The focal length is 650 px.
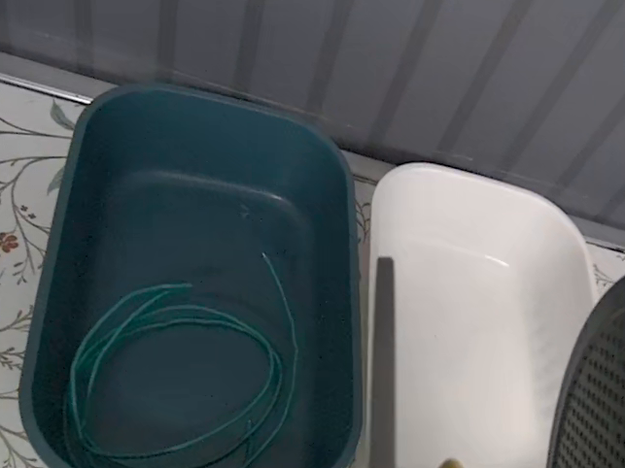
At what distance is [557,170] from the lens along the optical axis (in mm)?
566

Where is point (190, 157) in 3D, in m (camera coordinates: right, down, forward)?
(-0.078, -0.043, 0.466)

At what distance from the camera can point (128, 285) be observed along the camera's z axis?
1.376ft

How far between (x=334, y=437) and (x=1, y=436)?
0.582 ft

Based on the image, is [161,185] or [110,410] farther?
[161,185]

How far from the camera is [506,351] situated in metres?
0.46

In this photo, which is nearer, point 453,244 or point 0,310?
point 0,310

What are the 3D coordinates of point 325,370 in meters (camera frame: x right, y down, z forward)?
(0.009, 0.080, 0.394)

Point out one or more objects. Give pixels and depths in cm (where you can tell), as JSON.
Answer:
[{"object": "teal-green cable", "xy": [179, 374]}, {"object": "teal bin", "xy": [91, 204], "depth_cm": 42.1}]

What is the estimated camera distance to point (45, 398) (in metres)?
0.32

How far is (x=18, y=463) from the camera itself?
1.142 ft

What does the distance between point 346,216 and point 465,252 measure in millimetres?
125

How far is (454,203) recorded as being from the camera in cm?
47.4

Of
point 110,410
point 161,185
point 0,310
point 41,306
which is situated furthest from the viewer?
point 161,185

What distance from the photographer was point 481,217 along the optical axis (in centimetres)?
48.1

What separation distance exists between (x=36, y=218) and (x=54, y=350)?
0.12 meters

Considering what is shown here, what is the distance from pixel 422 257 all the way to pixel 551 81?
15.8 cm

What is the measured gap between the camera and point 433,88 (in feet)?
1.71
